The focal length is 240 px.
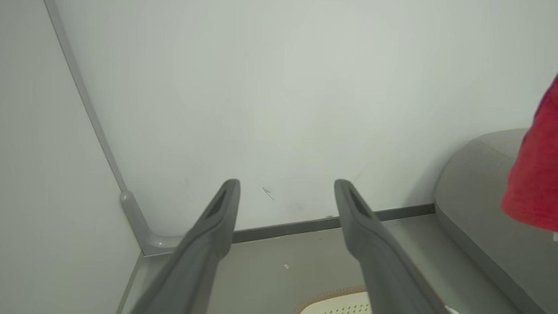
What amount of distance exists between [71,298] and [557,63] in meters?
1.164

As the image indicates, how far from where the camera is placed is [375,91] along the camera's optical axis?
53.8 cm

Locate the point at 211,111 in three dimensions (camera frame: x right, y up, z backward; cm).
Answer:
(-14.1, 9.6, -51.8)

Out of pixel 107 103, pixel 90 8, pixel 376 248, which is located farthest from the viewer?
pixel 107 103

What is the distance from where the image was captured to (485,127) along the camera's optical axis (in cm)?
62.2

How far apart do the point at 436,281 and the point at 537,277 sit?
21.2 centimetres

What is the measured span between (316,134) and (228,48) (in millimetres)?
268

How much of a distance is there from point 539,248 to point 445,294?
234mm

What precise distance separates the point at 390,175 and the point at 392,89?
25.6 centimetres

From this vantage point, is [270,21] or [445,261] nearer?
[270,21]

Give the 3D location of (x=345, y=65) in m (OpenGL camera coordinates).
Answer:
(0.141, 0.195, -0.501)

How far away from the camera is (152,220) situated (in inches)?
25.01

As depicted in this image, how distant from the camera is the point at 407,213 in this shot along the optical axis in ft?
2.495

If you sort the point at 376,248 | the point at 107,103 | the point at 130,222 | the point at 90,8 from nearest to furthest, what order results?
the point at 376,248
the point at 90,8
the point at 107,103
the point at 130,222

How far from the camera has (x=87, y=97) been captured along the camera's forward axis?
18.19 inches

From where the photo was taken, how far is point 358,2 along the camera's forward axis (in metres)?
0.443

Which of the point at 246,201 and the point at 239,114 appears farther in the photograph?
the point at 246,201

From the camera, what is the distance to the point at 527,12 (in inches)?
18.68

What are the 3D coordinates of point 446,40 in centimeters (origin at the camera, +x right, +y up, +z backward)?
(36.6, 25.6, -49.3)

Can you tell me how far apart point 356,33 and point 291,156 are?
0.307m

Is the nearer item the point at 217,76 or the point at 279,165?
the point at 217,76

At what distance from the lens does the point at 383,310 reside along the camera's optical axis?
0.062 metres

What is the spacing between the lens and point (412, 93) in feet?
1.803
